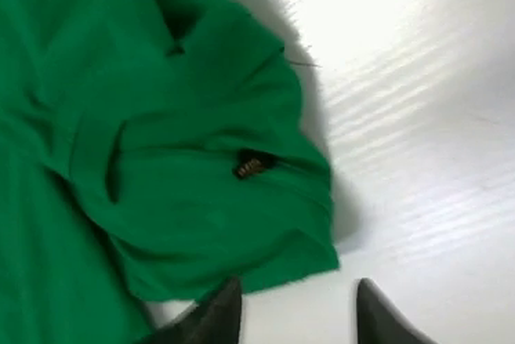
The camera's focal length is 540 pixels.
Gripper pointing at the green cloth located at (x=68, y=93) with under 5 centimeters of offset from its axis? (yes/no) No
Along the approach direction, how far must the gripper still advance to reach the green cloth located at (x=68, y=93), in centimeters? 12.0
